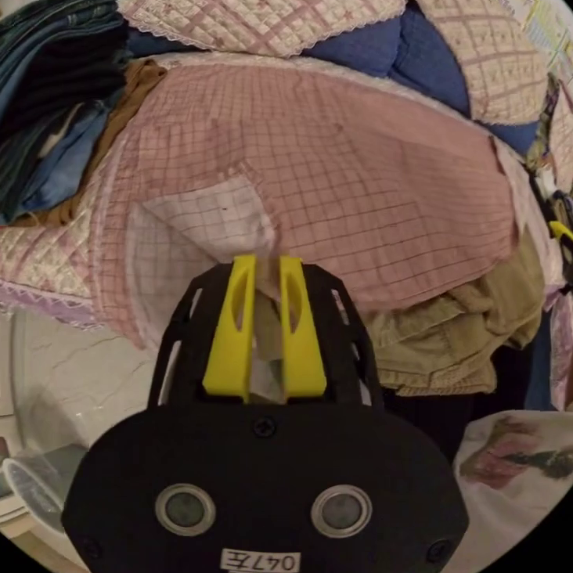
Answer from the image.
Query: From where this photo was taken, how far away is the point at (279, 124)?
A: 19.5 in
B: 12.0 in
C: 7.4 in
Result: B
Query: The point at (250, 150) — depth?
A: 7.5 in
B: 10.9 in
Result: B
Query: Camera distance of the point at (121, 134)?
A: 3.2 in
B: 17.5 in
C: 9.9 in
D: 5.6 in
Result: C
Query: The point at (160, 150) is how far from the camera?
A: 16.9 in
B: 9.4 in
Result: B
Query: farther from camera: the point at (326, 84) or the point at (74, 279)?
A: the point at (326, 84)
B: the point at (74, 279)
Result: A
